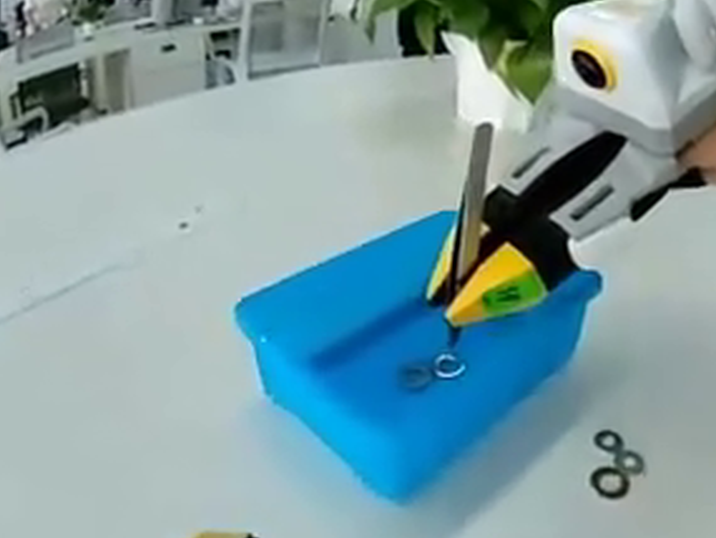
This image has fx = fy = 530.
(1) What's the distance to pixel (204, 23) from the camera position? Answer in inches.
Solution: 99.1 inches
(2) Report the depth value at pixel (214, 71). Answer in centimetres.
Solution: 260.3 centimetres
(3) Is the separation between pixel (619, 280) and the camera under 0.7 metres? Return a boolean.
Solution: true
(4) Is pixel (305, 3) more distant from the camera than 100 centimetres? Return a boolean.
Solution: true
